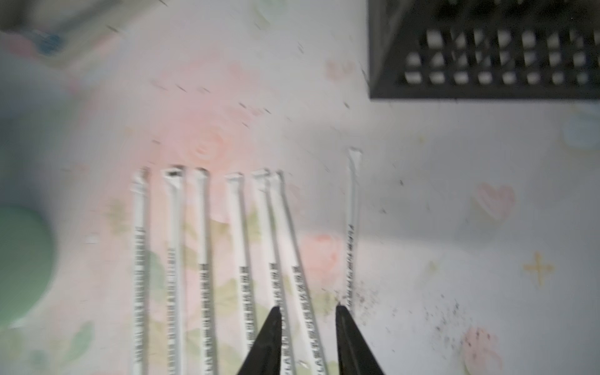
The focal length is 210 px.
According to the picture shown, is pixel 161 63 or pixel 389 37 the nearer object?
pixel 389 37

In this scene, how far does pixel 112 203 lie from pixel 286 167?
0.581 feet

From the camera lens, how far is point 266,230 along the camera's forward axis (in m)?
0.20

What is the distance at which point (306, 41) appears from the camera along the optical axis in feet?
0.75

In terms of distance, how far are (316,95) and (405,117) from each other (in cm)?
9.2

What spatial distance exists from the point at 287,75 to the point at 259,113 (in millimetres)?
49

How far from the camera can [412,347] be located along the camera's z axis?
185mm

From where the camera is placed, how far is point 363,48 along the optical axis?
0.22 m

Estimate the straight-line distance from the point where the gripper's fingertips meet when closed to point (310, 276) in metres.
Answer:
0.10

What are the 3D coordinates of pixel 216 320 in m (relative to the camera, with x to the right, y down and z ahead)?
(-0.078, 0.107, 0.192)

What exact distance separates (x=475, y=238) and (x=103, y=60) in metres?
0.42

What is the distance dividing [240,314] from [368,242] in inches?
5.20

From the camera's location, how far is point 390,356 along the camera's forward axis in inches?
7.26

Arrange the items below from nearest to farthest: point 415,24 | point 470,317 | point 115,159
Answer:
point 415,24 → point 470,317 → point 115,159

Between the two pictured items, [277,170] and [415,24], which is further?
[277,170]

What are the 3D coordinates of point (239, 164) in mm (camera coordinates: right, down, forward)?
(-63, -28, 211)

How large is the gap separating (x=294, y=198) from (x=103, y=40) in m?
0.27

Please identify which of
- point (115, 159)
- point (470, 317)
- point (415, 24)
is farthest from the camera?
point (115, 159)

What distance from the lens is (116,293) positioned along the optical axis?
0.20m

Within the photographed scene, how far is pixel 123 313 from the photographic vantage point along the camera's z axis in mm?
195

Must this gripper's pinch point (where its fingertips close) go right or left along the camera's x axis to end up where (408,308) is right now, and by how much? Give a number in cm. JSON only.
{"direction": "right", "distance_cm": 9.4}

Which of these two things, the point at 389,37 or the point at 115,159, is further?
the point at 115,159

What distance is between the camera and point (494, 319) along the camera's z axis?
0.19 m

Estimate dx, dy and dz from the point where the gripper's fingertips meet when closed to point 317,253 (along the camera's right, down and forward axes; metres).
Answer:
(0.013, 0.001, 0.102)

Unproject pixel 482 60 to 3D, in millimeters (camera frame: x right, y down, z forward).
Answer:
(145, -102, 171)

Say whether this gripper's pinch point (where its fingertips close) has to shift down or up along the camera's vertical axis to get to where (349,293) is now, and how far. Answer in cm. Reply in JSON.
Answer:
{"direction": "down", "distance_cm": 3.3}

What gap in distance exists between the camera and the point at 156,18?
237 millimetres
